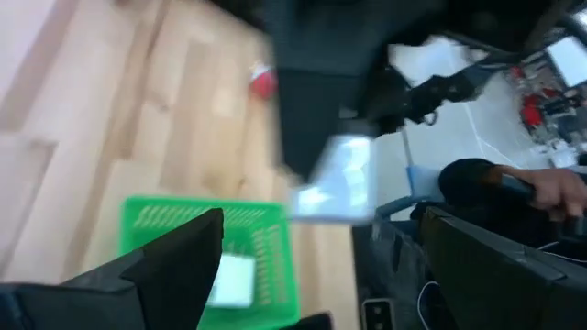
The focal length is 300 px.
Where along the depth axis is the spot at pixel <143, 105>, counting from the camera?
31.5cm
Which one is farther, camera-wise: the spot at pixel <291, 257> or the spot at pixel <526, 45>?
the spot at pixel <291, 257>
At what distance from the camera does the spot at pixel <347, 280> appear?
39.9cm
What's the depth to the spot at pixel <480, 147>?
339.9cm
